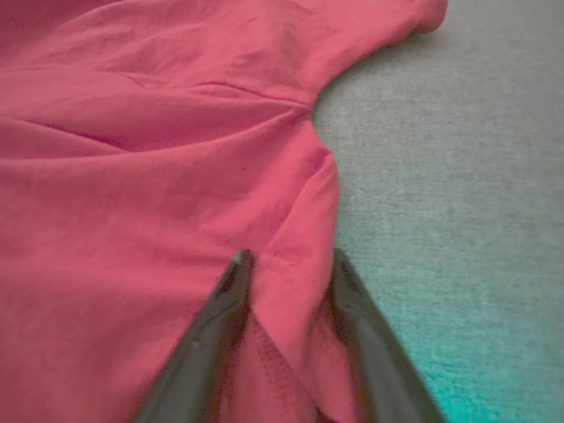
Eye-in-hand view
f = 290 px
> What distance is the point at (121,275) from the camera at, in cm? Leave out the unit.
10.0
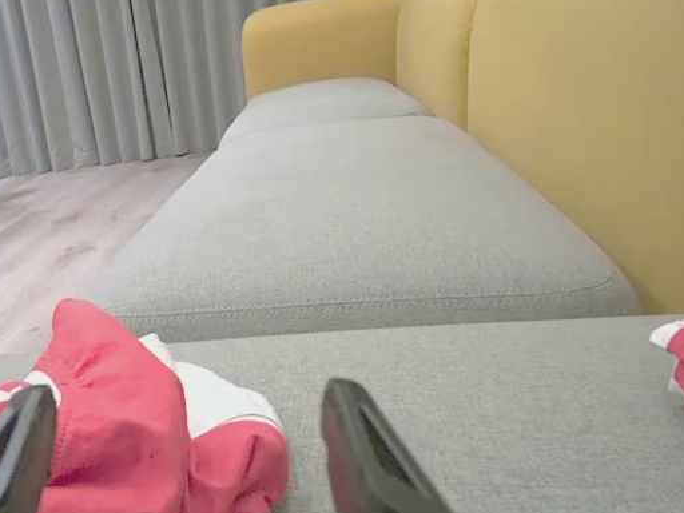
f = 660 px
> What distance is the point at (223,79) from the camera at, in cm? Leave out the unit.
365.4
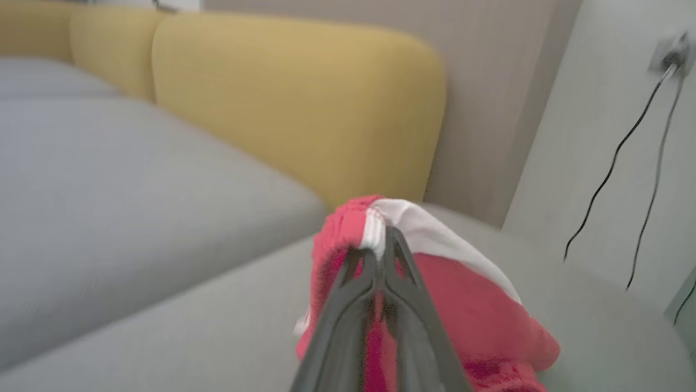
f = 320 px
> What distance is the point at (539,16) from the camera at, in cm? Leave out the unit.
67.3
